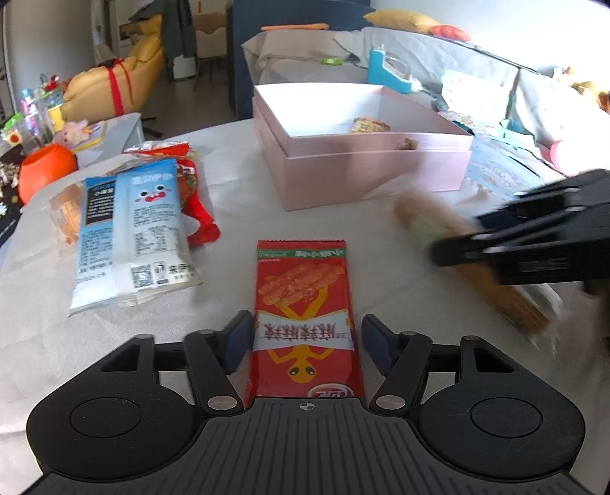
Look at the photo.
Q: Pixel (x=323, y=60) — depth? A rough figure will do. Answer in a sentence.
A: In this image, the depth of pixel (x=323, y=60) is roughly 51 inches.
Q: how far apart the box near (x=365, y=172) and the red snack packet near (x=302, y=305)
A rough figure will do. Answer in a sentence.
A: The vector from the box near (x=365, y=172) to the red snack packet near (x=302, y=305) has a length of 5 inches.
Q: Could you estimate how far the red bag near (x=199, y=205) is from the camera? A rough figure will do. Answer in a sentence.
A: From the viewpoint of this photo, the red bag near (x=199, y=205) is 9 inches away.
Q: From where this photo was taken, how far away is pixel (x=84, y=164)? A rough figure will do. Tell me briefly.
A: In camera coordinates, pixel (x=84, y=164) has a depth of 22 inches.
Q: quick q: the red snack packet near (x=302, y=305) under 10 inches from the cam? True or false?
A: True.
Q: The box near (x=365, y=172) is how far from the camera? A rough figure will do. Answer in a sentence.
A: The camera is separated from the box near (x=365, y=172) by 9 inches.
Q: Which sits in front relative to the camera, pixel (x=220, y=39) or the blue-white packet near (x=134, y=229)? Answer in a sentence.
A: Comparing how far pixel (x=220, y=39) and the blue-white packet near (x=134, y=229) are from the camera, the nearer is the blue-white packet near (x=134, y=229).
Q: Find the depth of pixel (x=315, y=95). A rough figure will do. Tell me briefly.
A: The depth at pixel (x=315, y=95) is 14 inches.
